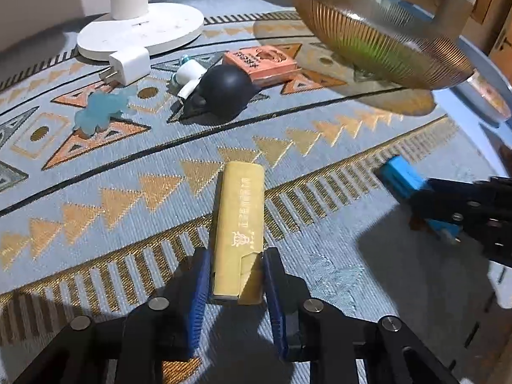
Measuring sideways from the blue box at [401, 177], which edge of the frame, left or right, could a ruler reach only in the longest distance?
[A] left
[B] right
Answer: A
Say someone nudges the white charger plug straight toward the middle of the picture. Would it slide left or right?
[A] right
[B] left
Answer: A
